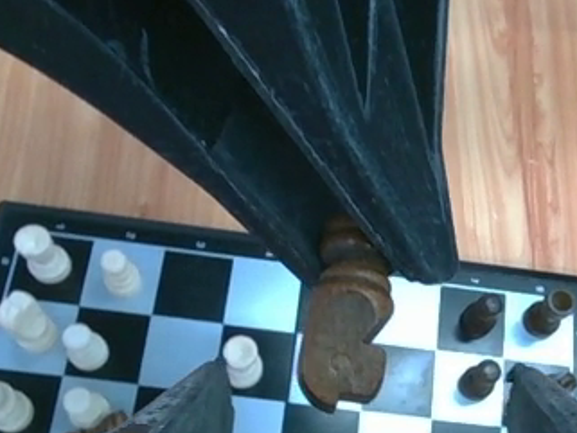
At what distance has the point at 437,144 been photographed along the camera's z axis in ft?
0.51

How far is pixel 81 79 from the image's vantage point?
0.15 meters

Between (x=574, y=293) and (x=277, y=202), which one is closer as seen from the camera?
(x=277, y=202)

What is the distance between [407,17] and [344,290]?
0.06m

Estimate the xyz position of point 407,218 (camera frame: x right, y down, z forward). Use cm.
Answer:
(2.3, 0.0, 14.6)

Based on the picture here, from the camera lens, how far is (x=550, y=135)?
1.355 feet

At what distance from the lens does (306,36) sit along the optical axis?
0.13m

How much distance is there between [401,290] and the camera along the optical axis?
1.171 feet

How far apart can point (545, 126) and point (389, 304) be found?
11.86 inches

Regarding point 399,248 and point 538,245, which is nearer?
point 399,248

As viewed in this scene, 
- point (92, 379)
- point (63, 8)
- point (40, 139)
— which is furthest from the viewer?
point (40, 139)

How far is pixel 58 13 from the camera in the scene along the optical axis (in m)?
0.14

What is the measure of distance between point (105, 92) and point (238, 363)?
186 mm

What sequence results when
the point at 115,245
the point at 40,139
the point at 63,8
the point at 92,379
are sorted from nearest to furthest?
the point at 63,8, the point at 92,379, the point at 115,245, the point at 40,139

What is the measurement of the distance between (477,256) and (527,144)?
0.239 feet

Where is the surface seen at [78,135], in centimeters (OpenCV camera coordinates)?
(-10.3, -3.9, 40.5)

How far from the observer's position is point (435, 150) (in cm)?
15.5

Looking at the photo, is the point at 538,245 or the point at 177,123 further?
the point at 538,245

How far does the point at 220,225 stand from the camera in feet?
1.27

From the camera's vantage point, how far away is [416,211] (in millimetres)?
148

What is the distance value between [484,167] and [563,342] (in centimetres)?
10.4

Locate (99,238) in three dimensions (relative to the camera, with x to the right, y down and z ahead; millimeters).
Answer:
(-84, 11, 366)

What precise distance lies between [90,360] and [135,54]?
0.715ft
